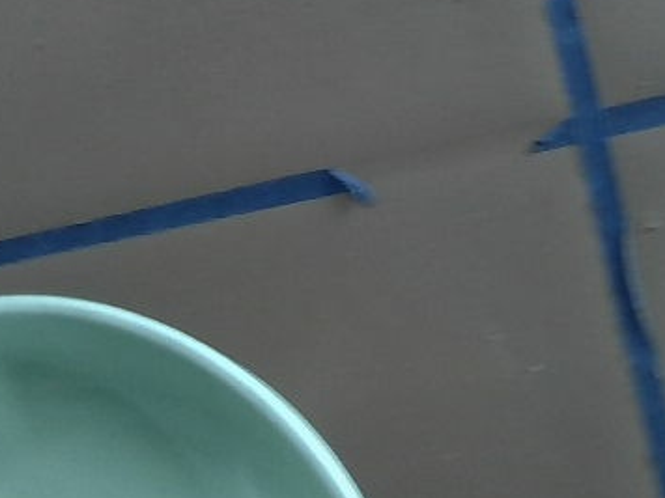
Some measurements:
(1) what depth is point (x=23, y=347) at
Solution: 18.8 cm
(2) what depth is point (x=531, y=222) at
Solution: 26.7 cm
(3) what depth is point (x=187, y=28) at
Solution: 29.7 cm
